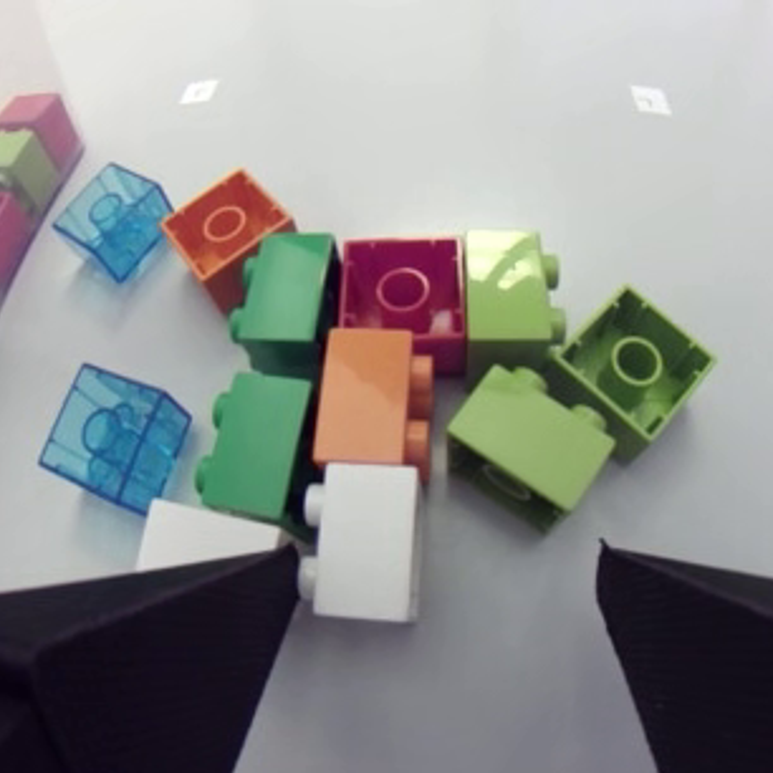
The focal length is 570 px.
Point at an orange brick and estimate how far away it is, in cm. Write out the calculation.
Position in the image: (372, 430)
Endpoints: (321, 397), (431, 408)
Size in pixels = √((431 - 321)² + (408 - 397)²) = 111 px
Real size ≈ 2.5 cm
Depth = focal length · real size / size in pixels = 570 · 2.5 / 111 = 12.8 cm
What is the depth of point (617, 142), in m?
0.19
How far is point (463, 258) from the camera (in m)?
0.14
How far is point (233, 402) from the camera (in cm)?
12.2
